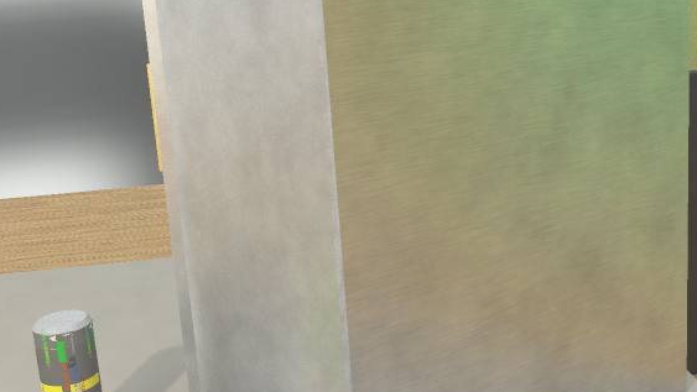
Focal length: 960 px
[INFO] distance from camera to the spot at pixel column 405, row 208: 0.700 meters
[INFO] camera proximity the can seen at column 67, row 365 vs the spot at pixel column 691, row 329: the can seen at column 67, row 365
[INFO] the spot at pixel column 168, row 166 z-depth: 0.871 meters
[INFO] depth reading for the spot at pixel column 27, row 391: 1.083 meters
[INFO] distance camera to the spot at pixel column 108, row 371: 1.117 meters
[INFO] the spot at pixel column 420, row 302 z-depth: 0.724 meters
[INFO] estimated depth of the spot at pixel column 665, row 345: 0.918 meters
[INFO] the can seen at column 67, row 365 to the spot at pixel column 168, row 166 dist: 0.206 meters
